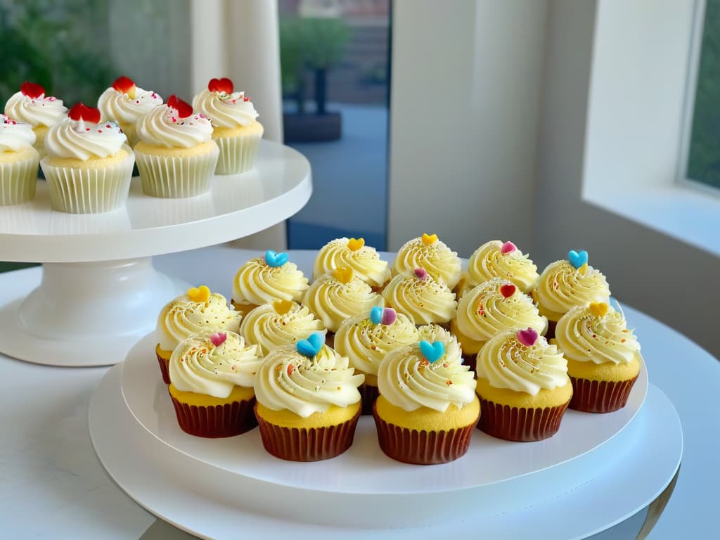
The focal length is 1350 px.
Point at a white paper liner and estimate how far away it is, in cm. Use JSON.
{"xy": [89, 185], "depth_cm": 100.6}
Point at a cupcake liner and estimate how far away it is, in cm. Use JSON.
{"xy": [307, 440], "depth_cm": 84.1}
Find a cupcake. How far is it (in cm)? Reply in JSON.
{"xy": [426, 401], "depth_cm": 84.4}
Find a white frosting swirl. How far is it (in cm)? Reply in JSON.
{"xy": [306, 381], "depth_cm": 84.9}
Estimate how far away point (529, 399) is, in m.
0.863
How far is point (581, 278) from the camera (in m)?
1.003
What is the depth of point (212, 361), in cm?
88.3
